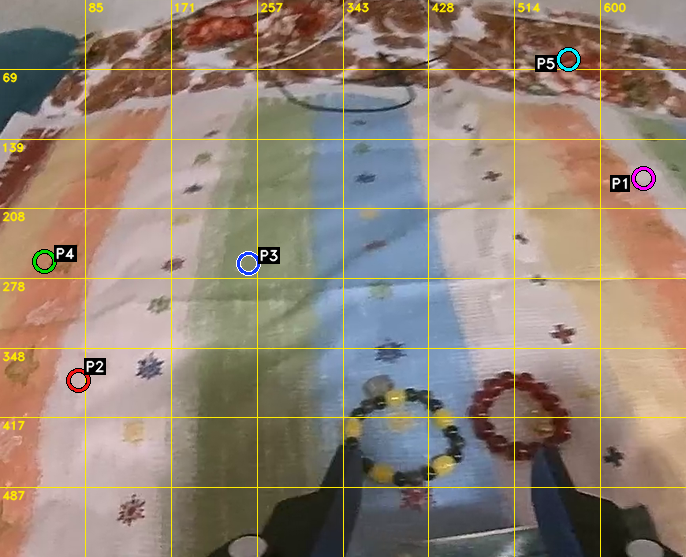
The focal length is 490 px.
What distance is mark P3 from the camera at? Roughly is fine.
0.43 m.
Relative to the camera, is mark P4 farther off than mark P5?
No.
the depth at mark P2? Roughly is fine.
0.34 m.
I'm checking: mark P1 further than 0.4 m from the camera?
Yes.
